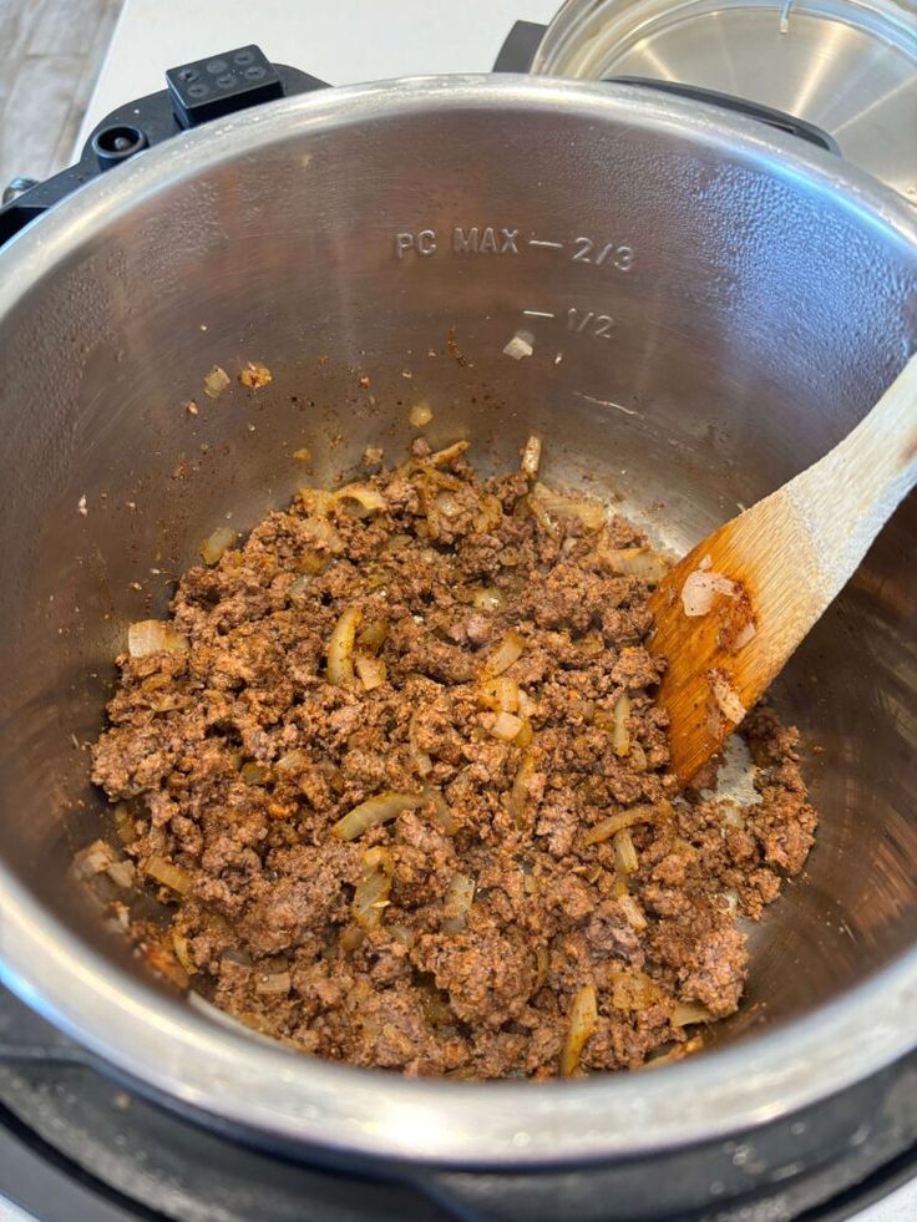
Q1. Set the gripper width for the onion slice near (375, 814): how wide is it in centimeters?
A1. 0.7

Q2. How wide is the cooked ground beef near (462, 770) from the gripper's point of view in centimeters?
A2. 18.4

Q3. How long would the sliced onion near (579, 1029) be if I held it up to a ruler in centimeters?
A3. 2.4

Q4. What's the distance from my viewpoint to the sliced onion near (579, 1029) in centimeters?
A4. 36.7

